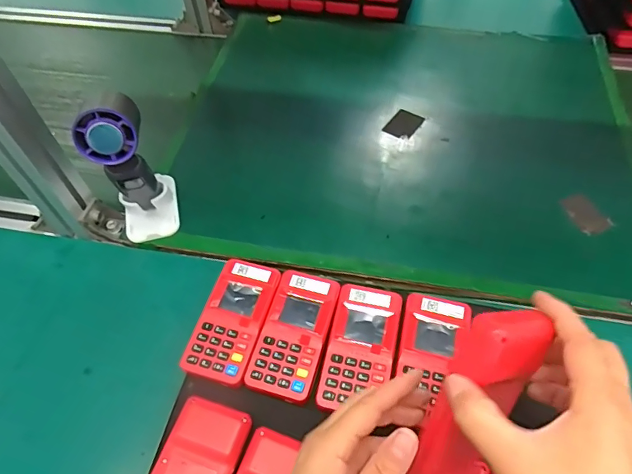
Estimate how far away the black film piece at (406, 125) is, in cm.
60.5
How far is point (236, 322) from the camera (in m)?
0.421
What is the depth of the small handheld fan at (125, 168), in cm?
46.1
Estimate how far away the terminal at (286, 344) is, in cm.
42.0
